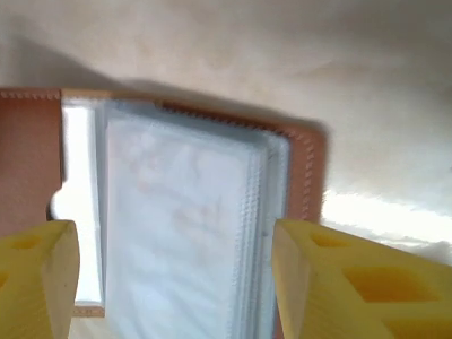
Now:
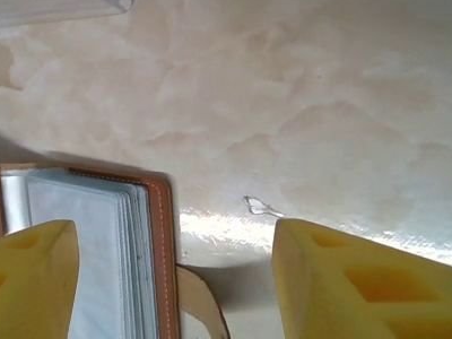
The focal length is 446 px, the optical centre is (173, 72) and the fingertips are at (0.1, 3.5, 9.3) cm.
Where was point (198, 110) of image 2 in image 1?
[395, 31]
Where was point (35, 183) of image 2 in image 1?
[118, 119]
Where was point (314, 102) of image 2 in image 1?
out of view
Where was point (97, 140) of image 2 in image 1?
[212, 67]
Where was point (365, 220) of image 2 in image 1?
out of view
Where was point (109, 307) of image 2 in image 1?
[213, 296]
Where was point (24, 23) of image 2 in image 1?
out of view
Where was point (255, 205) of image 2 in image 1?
out of view
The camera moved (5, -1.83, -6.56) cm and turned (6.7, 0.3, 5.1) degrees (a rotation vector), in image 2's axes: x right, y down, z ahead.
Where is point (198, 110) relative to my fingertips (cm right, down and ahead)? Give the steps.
Same point in image 1: (395, 31)
Lens distortion: small
Corrected for the turn = (395, 31) rotated by (-6.7, -0.3, -5.1) degrees = (389, 64)
Parallax in x = 389 − 198 = 191 px
Pixels from centre = 389 − 173 = 216 px
Depth = (focal length × move right − pixels from centre × move ahead) ÷ parallax = (446 × 5 − 216 × (-6.56)) ÷ 191 = (2230 − (-1416.96)) ÷ 191 = 3646.96 ÷ 191 = 19.1 cm
Right of the camera = (x − centre x) × depth ÷ focal length = (198 − 173) × 19.1 ÷ 446 = 1.1 cm
Down from the camera = (y − centre y) × depth ÷ focal length = (110 − 72) × 19.1 ÷ 446 = 1.6 cm
From the fingertips = (right, down, depth) − fingertips = (1.1, 1.6, 19.1) − (0.1, 3.5, 9.3) = (1.0, -1.9, 9.8) cm
Would closing now pinch that exact spot? no
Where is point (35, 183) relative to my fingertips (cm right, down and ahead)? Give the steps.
Same point in image 1: (118, 119)
Lens distortion: small
Corrected for the turn = (118, 119) rotated by (-6.7, -0.3, -5.1) degrees = (121, 178)
Parallax in x = 121 − 35 = 86 px
Pixels from centre = 121 − 173 = -52 px
Depth = (focal length × move right − pixels from centre × move ahead) ÷ parallax = (446 × 5 − (-52) × (-6.56)) ÷ 86 = (2230 − 341.12) ÷ 86 = 1888.88 ÷ 86 = 22.0 cm
Right of the camera = (x − centre x) × depth ÷ focal length = (35 − 173) × 22.0 ÷ 446 = -6.8 cm
Down from the camera = (y − centre y) × depth ÷ focal length = (183 − 72) × 22.0 ÷ 446 = 5.5 cm
From the fingertips = (right, down, depth) − fingertips = (-6.8, 5.5, 22.0) − (0.1, 3.5, 9.3) = (-6.9, 2.0, 12.7) cm
Would closing now pinch that exact spot? no
